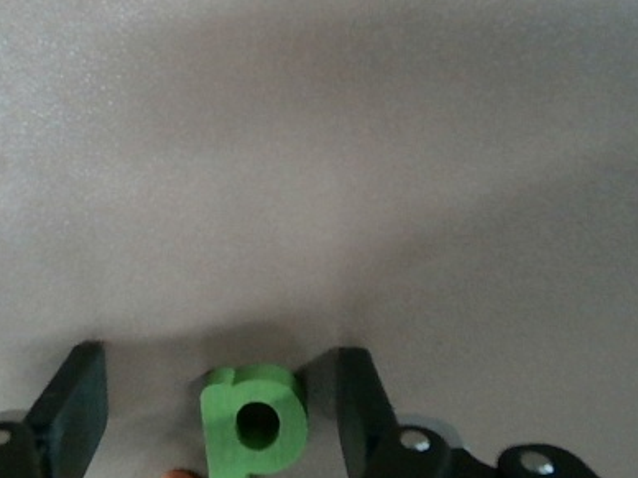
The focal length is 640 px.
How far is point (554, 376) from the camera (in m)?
0.151
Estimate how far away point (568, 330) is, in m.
0.149
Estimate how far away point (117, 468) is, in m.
0.157
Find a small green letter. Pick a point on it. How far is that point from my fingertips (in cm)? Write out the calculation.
Where the fingertips would meet: at (218, 402), depth ≈ 16.4 cm
Small green letter: at (255, 418), depth ≈ 15.4 cm
Ahead = object depth - fingertip depth = 15.4 - 16.4 = -1.0 cm
Right of the fingertips ≈ 1.0 cm
Down from the fingertips ≈ 0.0 cm
Straight-line distance = √(ahead² + right² + down²) = √((-1.0)² + 1.0² + 0.0²) = 1.4 cm
